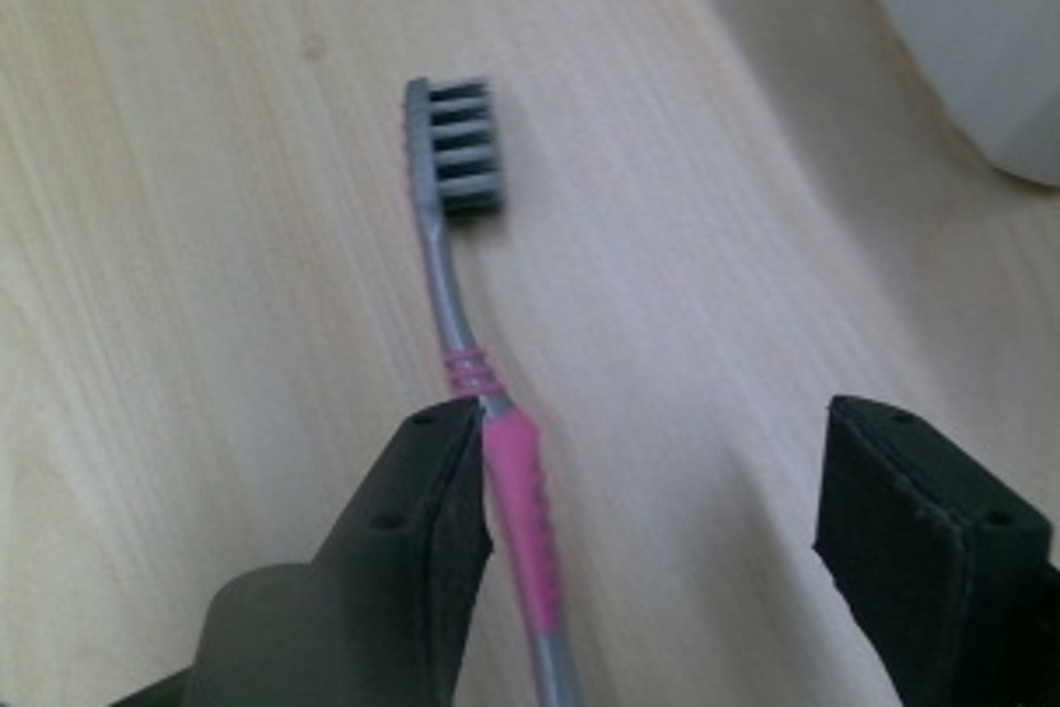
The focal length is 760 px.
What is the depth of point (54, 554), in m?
0.140
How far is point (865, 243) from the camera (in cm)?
14.6
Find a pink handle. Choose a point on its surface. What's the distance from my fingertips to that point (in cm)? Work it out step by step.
Where the fingertips would meet: at (646, 452), depth ≈ 11.2 cm
Pink handle: at (512, 439), depth ≈ 13.2 cm
Forward = object depth − fingertip depth = 13.2 − 11.2 = 2.0 cm
Right of the fingertips ≈ -2.2 cm
Down from the fingertips ≈ -0.1 cm
Straight-line distance = √(forward² + right² + down²) = √(2.0² + (-2.2)² + (-0.1)²) = 3.0 cm
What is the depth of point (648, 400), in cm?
14.2
